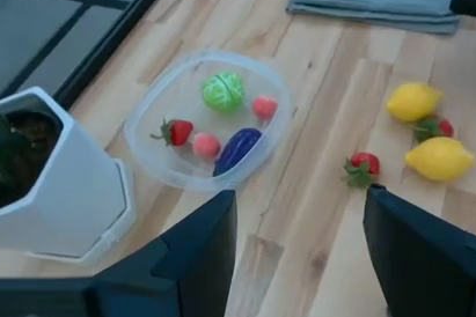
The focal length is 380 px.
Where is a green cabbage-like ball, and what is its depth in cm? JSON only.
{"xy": [221, 87], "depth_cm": 43.5}
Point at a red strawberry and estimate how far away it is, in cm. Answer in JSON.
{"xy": [175, 130], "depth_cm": 43.1}
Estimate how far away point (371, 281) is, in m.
0.342
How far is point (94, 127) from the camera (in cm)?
50.0
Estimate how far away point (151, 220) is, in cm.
41.4
